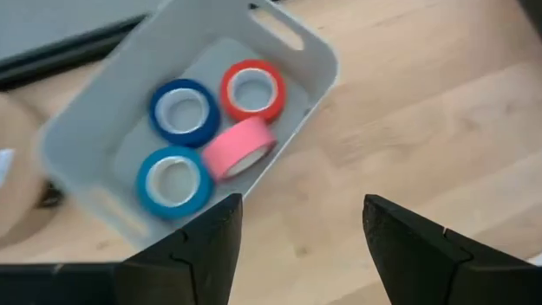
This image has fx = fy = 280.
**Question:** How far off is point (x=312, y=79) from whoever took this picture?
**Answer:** From the lens, point (x=312, y=79) is about 24.5 cm away.

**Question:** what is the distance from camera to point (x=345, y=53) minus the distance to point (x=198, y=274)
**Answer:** The distance from the camera to point (x=345, y=53) exceeds that to point (x=198, y=274) by 22.7 cm.

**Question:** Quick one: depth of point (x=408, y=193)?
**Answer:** Point (x=408, y=193) appears at a camera distance of 27.0 cm.

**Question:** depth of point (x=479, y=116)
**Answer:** The camera sees point (x=479, y=116) at a depth of 28.5 cm.

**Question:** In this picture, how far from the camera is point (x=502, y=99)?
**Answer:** Point (x=502, y=99) is at a depth of 28.8 cm.

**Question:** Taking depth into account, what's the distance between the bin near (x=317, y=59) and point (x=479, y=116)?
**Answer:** The distance separating the bin near (x=317, y=59) and point (x=479, y=116) is roughly 19.4 cm.

